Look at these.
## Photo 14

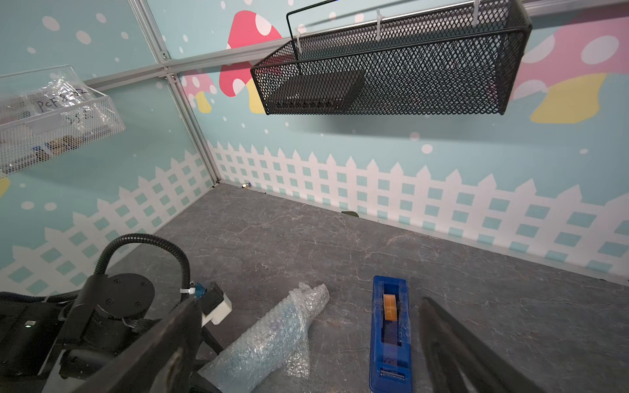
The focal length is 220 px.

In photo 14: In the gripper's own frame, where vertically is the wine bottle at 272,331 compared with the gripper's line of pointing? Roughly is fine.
down 30 cm
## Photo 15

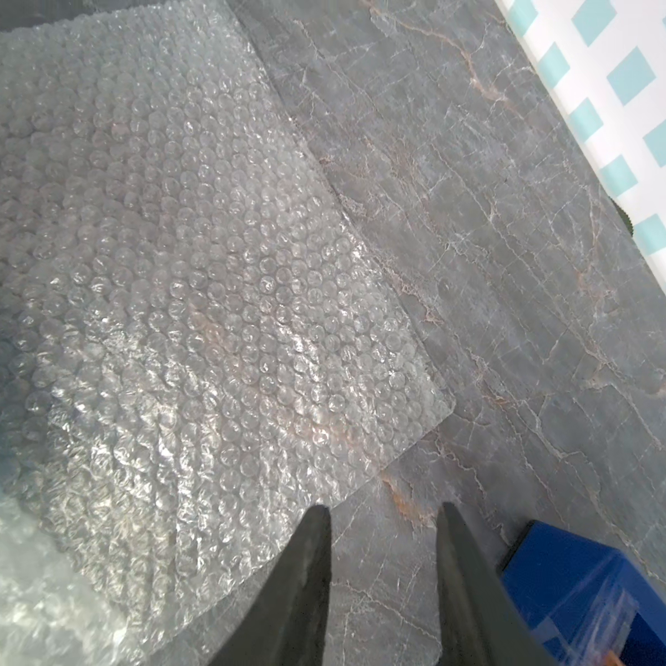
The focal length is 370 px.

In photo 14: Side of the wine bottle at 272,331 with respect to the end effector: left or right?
left
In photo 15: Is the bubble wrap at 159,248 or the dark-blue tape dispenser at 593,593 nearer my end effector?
the dark-blue tape dispenser
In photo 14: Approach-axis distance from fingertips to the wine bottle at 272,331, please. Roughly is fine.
18 cm
